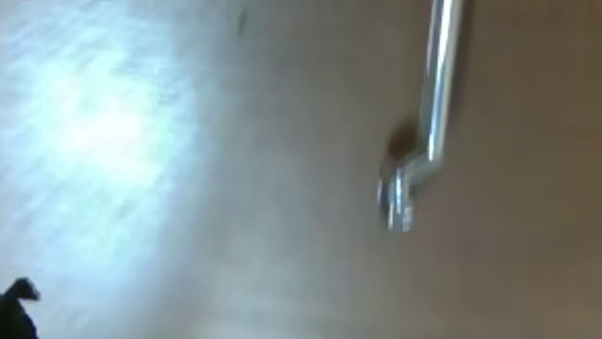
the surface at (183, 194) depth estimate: 212 millimeters
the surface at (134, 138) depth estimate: 203 millimeters
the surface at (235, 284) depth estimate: 230 millimeters
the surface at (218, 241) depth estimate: 221 millimeters
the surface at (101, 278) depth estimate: 232 millimeters
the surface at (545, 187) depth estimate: 204 millimeters
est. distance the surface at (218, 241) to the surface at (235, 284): 18 millimeters
